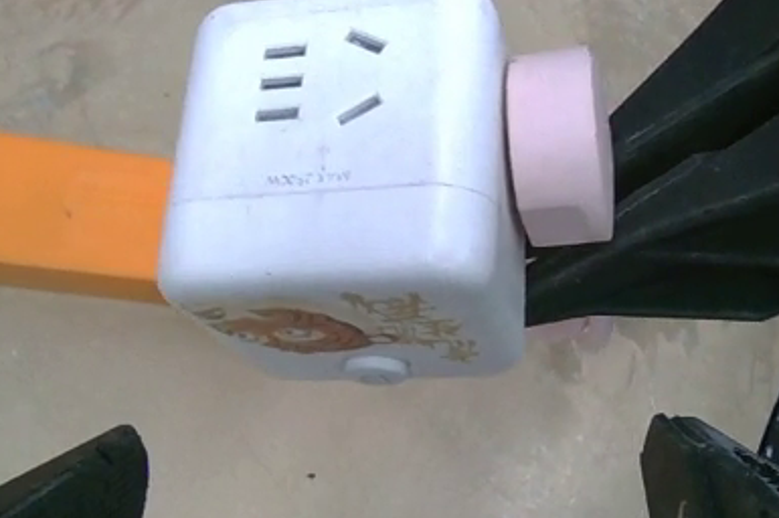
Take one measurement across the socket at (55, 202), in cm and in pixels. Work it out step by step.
Actual size ≈ 5.5 cm
Endpoints: (44, 288), (64, 141)
Apparent size = √((64 − 44)² + (288 − 141)²) = 148 px
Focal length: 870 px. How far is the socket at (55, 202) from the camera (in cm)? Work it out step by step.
Distance = focal length × actual size / apparent size = 870 × 5.5 / 148 = 32.3 cm
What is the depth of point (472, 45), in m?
0.142
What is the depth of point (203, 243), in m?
0.138
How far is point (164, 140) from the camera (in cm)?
36.9
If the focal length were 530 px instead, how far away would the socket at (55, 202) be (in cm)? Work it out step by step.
Distance = focal length × actual size / apparent size = 530 × 5.5 / 148 = 19.7 cm
